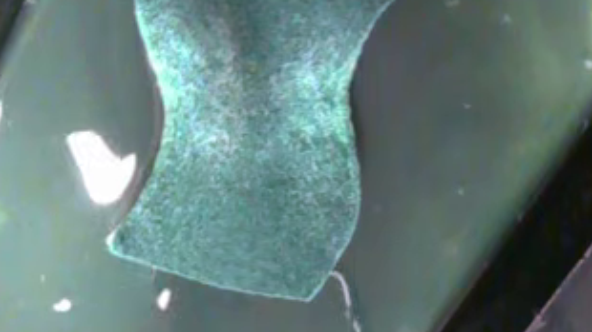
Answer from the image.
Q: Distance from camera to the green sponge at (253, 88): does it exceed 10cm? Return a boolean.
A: True
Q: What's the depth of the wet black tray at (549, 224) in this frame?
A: About 22.3cm
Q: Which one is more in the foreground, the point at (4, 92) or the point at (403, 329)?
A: The point at (4, 92)
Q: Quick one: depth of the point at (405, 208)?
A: About 22.1cm
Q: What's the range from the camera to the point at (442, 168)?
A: About 21.7cm
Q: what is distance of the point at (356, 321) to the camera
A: About 23.6cm
